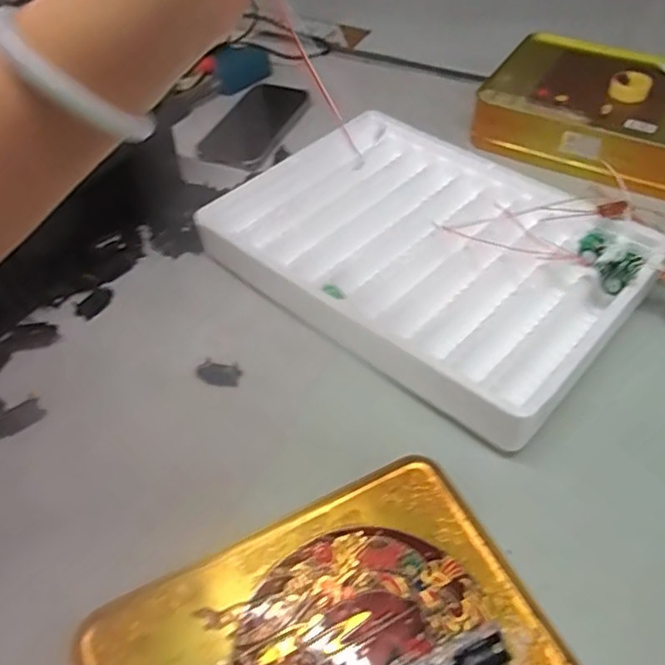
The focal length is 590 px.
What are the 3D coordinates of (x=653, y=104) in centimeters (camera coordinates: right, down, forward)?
(33.9, -24.1, 60.8)

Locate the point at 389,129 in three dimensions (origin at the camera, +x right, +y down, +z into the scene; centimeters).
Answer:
(6.1, -21.5, 62.6)

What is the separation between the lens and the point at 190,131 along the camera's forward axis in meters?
0.69

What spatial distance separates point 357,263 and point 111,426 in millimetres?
231

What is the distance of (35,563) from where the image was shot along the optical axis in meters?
0.37

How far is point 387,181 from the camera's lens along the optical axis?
576mm

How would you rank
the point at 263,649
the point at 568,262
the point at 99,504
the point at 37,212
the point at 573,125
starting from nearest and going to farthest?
the point at 37,212 → the point at 263,649 → the point at 99,504 → the point at 568,262 → the point at 573,125

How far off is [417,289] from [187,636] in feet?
0.96

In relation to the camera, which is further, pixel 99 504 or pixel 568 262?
pixel 568 262

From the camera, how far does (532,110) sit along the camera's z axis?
0.62 metres

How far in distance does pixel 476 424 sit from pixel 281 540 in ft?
0.49

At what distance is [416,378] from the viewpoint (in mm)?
427

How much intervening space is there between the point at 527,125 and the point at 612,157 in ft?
0.31

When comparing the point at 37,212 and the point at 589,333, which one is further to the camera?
the point at 589,333

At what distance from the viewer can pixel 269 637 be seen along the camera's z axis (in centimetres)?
32.7

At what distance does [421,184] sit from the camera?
1.869ft

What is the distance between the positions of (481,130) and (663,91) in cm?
19.5

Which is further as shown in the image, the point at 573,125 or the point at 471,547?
the point at 573,125

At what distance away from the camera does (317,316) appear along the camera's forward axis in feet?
1.56

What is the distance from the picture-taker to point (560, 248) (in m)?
0.51

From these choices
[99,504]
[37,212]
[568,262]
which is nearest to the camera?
[37,212]

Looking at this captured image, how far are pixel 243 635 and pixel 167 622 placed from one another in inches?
1.77

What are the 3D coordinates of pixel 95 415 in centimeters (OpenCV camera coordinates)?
(-17.7, 6.2, 45.2)
